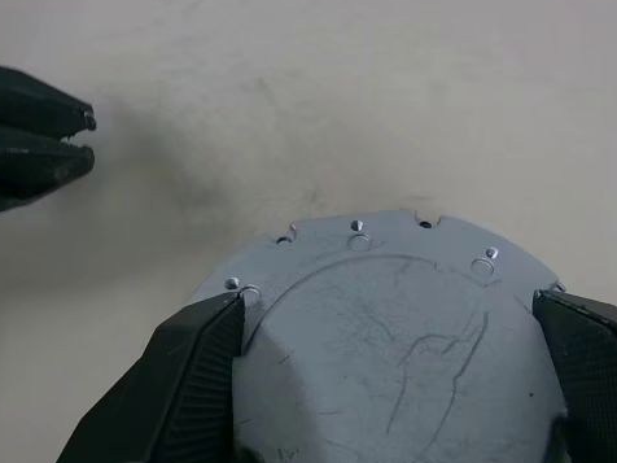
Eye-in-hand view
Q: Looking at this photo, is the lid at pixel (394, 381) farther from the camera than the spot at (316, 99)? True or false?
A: false
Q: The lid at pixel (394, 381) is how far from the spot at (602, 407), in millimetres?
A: 32
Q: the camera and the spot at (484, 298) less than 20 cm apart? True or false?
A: true
